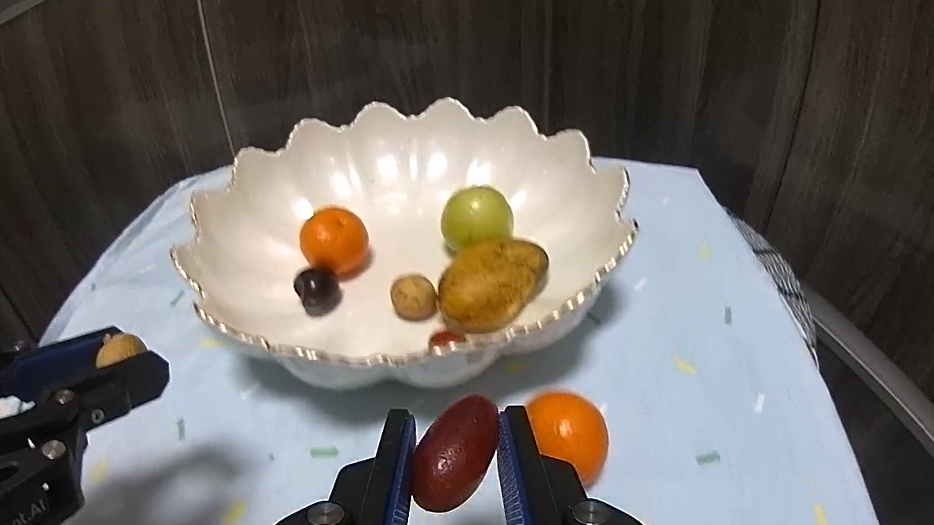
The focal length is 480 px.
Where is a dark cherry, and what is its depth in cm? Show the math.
Position in the image: (319, 290)
Opposite edges: (307, 269), (330, 311)
Span in pixels = √((330 − 307)² + (311 − 269)²) = 48 px
Actual span ≈ 2.9 cm
Distance from the camera = focal length × actual span / span in pixels = 480 × 2.9 / 48 = 29.0 cm
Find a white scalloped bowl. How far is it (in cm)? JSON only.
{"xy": [392, 166], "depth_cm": 38.9}
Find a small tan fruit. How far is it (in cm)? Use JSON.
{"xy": [414, 297], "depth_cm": 27.3}
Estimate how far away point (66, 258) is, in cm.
47.8
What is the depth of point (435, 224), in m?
0.361
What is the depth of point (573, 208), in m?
0.322
